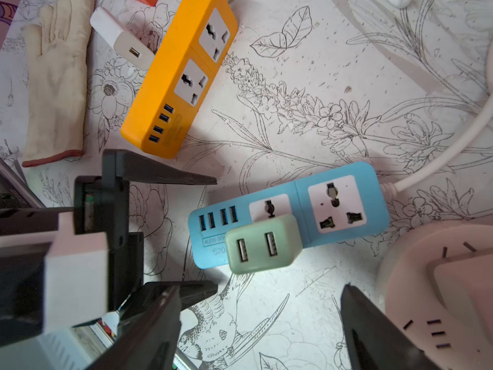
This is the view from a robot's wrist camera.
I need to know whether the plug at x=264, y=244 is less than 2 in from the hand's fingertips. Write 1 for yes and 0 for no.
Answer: 1
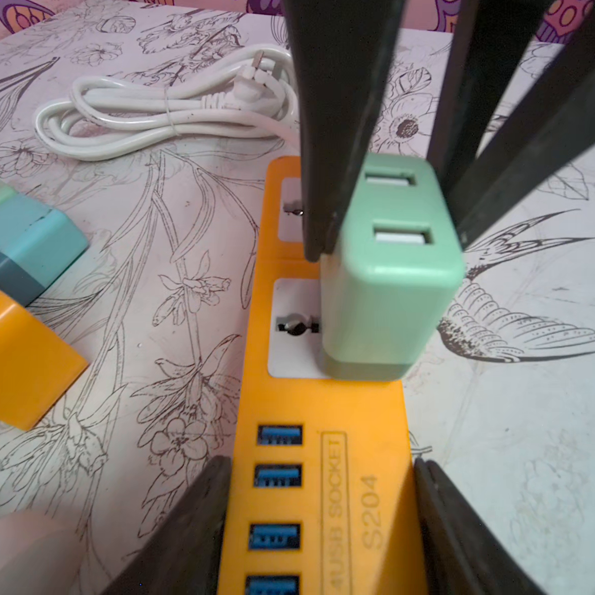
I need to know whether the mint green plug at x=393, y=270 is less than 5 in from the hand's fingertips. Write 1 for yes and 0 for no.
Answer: 1
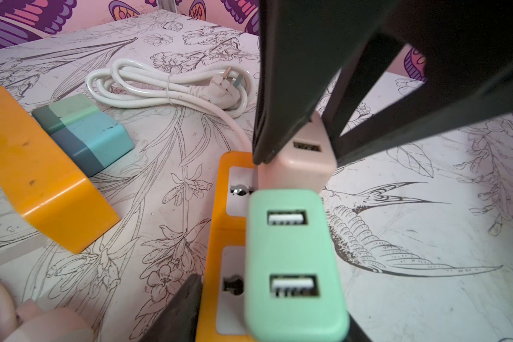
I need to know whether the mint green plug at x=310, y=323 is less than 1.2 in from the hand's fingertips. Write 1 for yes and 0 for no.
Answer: 0
